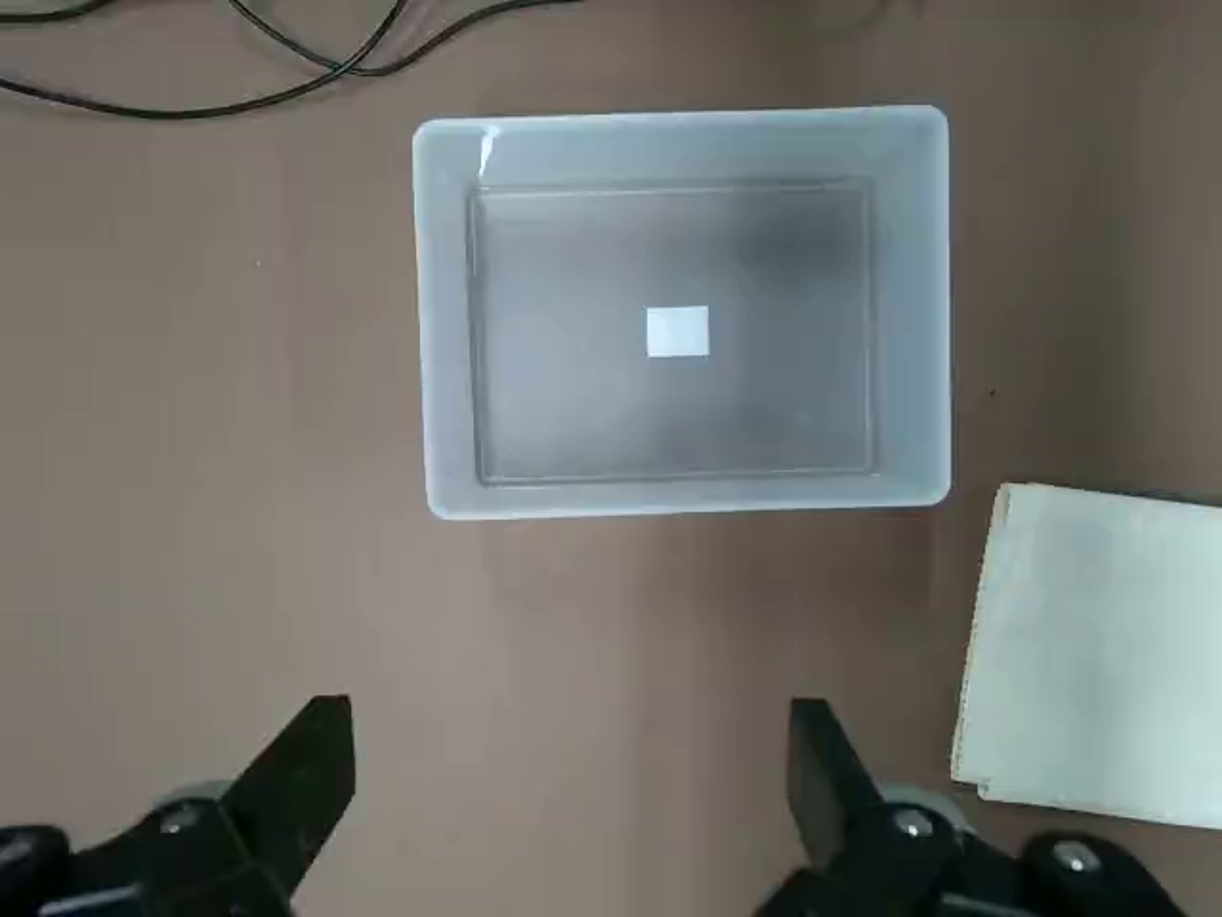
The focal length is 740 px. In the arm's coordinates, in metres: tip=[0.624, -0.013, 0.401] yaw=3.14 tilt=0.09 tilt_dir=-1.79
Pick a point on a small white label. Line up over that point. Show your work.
Small white label: pixel (676, 329)
Going straight down, the gripper lands at: (602, 516)
Error right in the picture ~ 0.057 m
Error up in the picture ~ 0.138 m
Picture right, in the arm's axes = (cos(yaw), sin(yaw)) = (cos(3.14), sin(3.14)) = (-1.000, 0.002)
Picture up, in the arm's axes = (-sin(yaw), cos(yaw)) = (-0.002, -1.000)
Move = error right * picture right + error up * picture up = 0.057 * (-1.000, 0.002) + 0.138 * (-0.002, -1.000) = (-0.057, -0.138) m
Target = tip + move = (0.624, -0.013) + (-0.057, -0.138) = (0.567, -0.151) m
Distance to move = sqrt((-0.057)**2 + (-0.138)**2) = 0.149 m
Lined up to begin with (within 0.02 m)? 0.149 >= 0.02, so no
